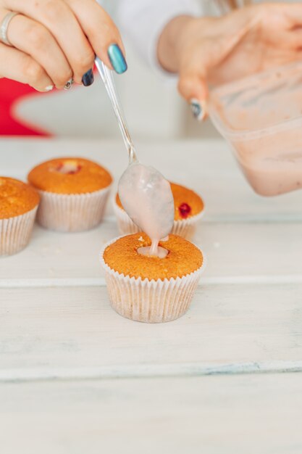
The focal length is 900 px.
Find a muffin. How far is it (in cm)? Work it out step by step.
Position in the image: (151, 278)
Opposite edges: (105, 274), (198, 281)
Apparent span = sqrt((198 - 105)^2 + (281 - 274)^2) = 93 px
Actual span: about 6.2 cm
Distance = focal length * actual span / apparent span = 900 * 6.2 / 93 = 60.0 cm
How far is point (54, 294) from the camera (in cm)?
63.6
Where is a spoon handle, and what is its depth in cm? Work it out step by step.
Position in the image: (116, 106)
Opposite edges: (98, 56), (135, 161)
Apparent span = sqrt((135 - 98)^2 + (161 - 56)^2) = 111 px
Actual span: about 7.7 cm
Distance = focal length * actual span / apparent span = 900 * 7.7 / 111 = 62.4 cm
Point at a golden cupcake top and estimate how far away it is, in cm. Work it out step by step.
Position in the image: (153, 265)
Opposite edges: (103, 255), (203, 259)
Apparent span = sqrt((203 - 103)^2 + (259 - 255)^2) = 100 px
Actual span: about 6.8 cm
Distance = focal length * actual span / apparent span = 900 * 6.8 / 100 = 61.2 cm
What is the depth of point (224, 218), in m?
0.770
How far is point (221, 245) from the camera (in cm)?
71.9
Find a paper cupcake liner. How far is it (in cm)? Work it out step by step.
Position in the image: (150, 294)
Opposite edges: (107, 289), (191, 299)
Apparent span = sqrt((191 - 107)^2 + (299 - 289)^2) = 85 px
Actual span: about 5.7 cm
Distance = focal length * actual span / apparent span = 900 * 5.7 / 85 = 60.4 cm
